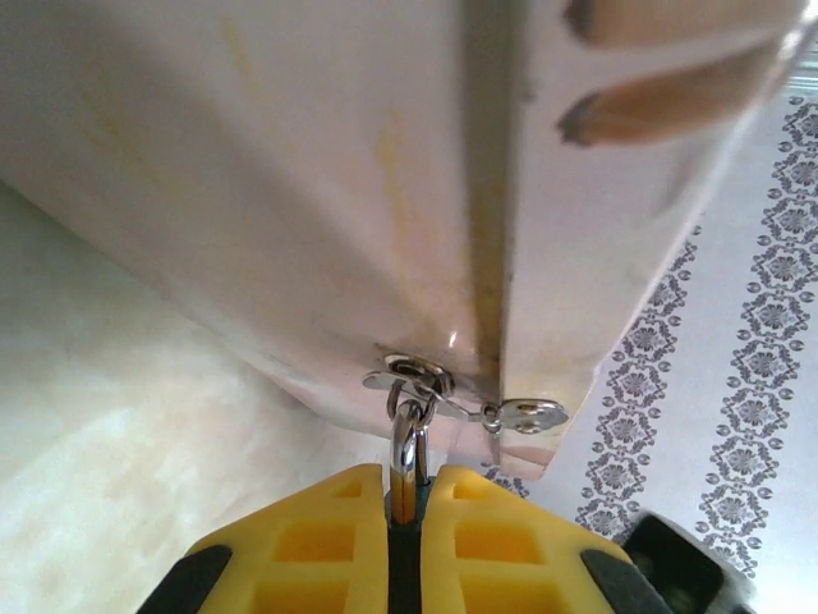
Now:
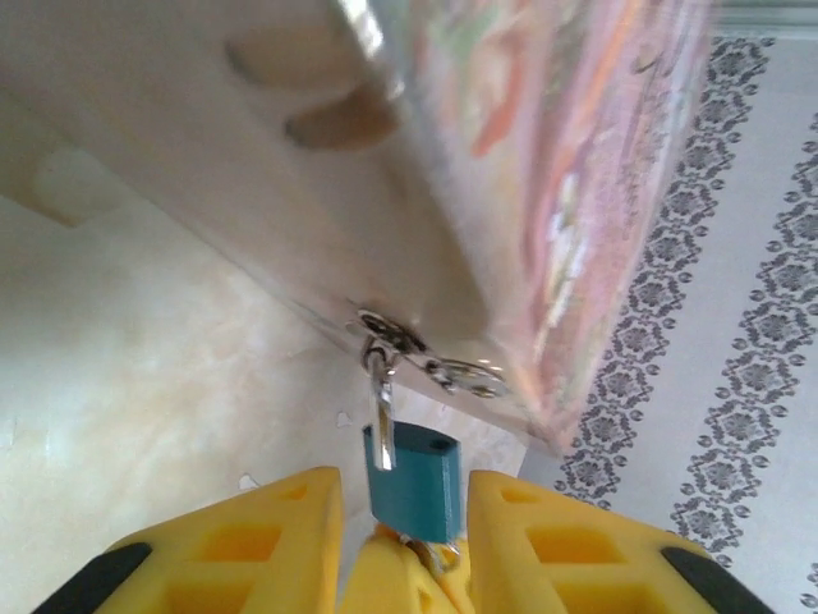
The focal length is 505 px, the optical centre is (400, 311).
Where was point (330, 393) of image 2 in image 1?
hidden
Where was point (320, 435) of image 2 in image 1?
hidden
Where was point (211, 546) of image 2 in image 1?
on the gripper
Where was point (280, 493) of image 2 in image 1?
on the gripper
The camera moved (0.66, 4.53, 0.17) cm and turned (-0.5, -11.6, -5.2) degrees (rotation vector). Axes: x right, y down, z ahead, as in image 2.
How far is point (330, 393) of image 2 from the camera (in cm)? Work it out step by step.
Match in image 1: hidden, so can't triangulate
Depth by eye ≈ 19.9 cm
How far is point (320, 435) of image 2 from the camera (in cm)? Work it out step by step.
Match in image 1: hidden, so can't triangulate
Depth by eye ≈ 20.1 cm
